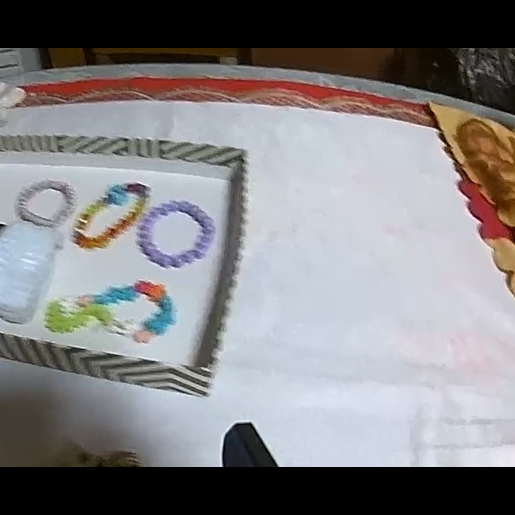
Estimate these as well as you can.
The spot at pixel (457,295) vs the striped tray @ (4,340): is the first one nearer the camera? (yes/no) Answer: No
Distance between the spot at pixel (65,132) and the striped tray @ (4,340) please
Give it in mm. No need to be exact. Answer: ~307 millimeters
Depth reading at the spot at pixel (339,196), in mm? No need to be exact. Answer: ~445 millimeters
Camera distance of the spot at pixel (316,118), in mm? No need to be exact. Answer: ~548 millimeters
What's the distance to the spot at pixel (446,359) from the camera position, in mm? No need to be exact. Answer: ~330 millimeters
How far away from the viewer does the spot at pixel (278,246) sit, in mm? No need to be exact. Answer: ~385 millimeters
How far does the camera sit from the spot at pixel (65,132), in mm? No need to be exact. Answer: ~481 millimeters
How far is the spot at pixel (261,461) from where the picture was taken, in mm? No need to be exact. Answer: ~95 millimeters
